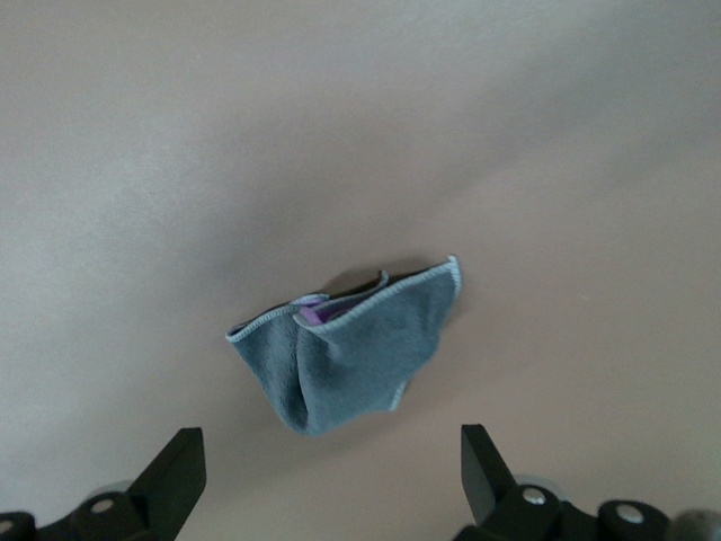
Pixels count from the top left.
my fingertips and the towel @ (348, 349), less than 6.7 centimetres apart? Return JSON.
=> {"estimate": false}
